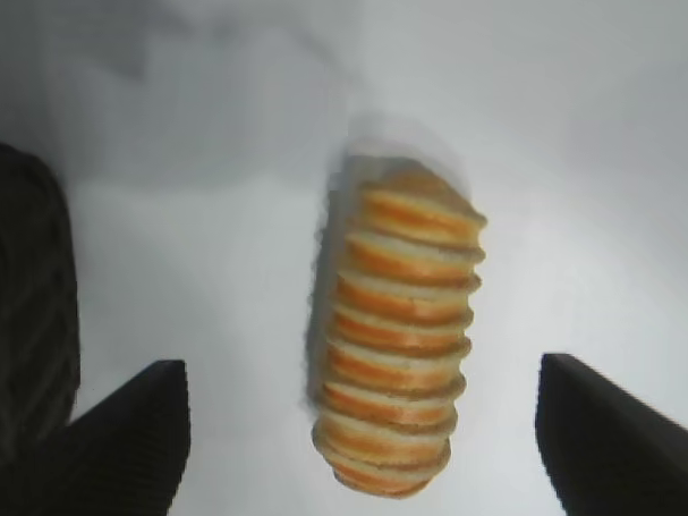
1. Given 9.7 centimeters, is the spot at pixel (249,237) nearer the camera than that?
no
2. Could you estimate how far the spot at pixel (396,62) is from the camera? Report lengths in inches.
About 7.9 inches.
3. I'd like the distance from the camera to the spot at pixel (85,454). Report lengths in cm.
Approximately 8.4 centimeters.
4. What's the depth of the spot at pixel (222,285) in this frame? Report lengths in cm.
About 22.2 centimeters from the camera.
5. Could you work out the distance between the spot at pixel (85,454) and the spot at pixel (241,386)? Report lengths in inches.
I'd say 6.0 inches.
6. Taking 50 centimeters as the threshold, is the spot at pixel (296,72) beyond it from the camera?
no
